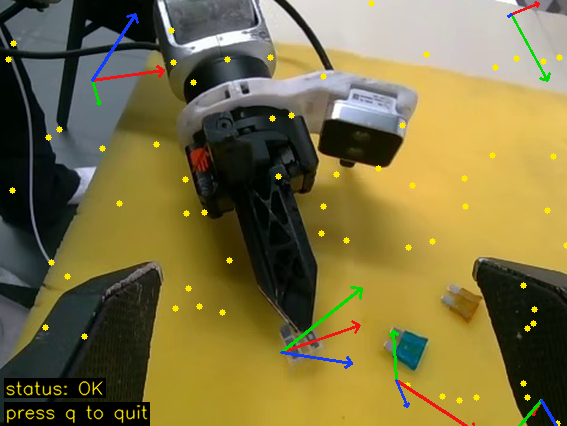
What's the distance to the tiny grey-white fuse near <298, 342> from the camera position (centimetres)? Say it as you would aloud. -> Twenty-two centimetres
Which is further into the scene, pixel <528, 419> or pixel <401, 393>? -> Pixel <401, 393>
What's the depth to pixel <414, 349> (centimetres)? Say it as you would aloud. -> Twenty-three centimetres
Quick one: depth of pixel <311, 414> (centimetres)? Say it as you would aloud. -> Twenty centimetres
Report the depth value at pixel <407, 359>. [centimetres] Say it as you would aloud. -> Twenty-two centimetres
